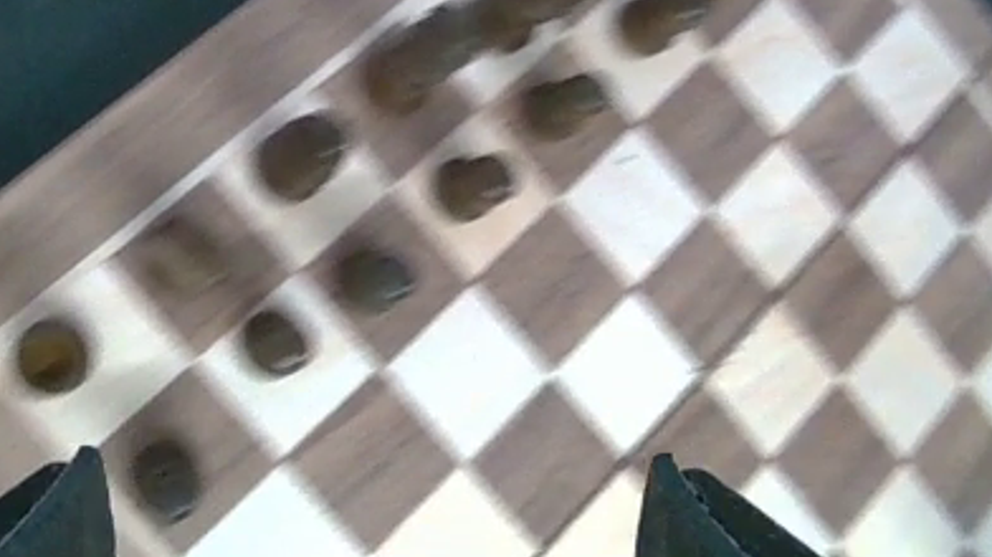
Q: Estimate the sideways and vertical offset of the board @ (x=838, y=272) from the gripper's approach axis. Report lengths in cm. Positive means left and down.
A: -12.2, 6.7
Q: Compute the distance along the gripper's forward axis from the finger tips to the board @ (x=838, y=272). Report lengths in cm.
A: 15.9
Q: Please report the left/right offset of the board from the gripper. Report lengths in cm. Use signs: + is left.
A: -12.2
